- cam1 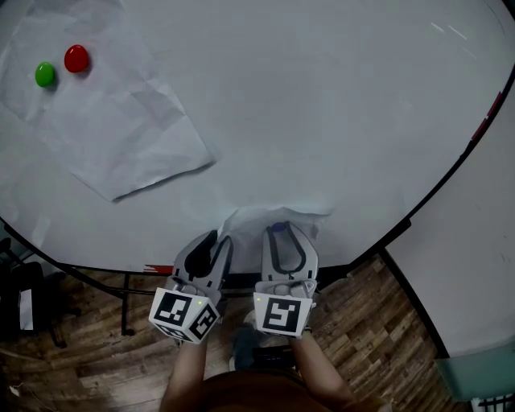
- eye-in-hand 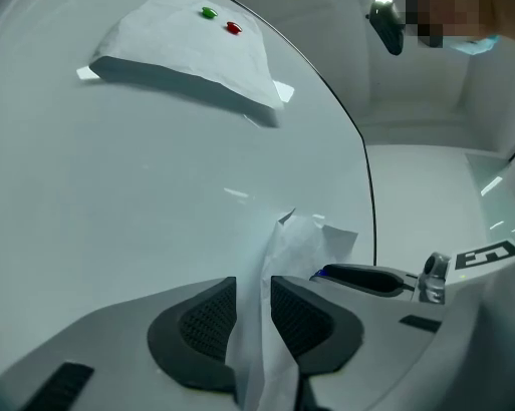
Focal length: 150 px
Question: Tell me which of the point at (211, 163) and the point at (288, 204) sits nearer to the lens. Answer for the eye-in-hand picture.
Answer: The point at (211, 163).

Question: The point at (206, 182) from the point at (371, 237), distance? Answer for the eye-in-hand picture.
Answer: About 458 millimetres.

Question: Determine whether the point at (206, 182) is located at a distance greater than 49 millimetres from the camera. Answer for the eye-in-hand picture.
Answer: Yes.

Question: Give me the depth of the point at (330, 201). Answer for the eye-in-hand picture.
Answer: About 218 millimetres.

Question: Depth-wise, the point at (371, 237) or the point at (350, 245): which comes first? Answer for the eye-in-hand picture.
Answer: The point at (350, 245).

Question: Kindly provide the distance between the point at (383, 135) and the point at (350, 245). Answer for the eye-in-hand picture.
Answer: About 2006 millimetres.

